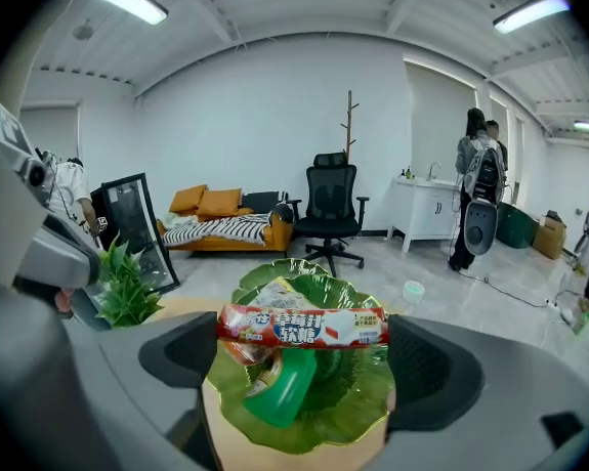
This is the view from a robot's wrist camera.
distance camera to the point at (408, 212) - 1432 millimeters
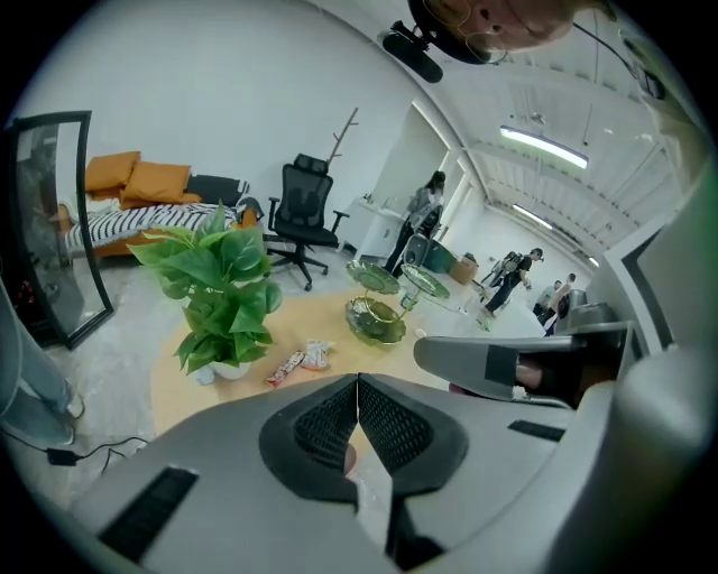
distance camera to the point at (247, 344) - 214 millimeters
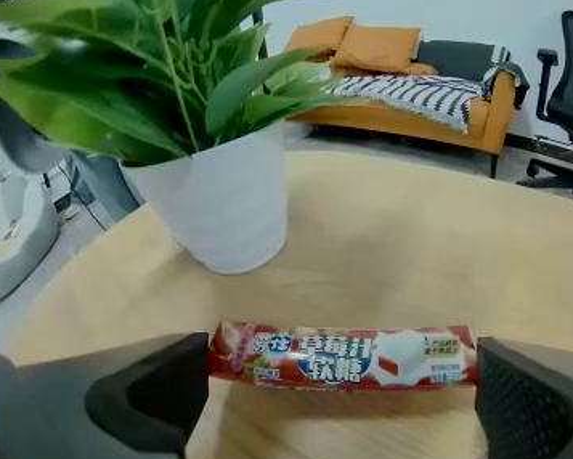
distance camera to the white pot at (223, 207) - 143 millimeters
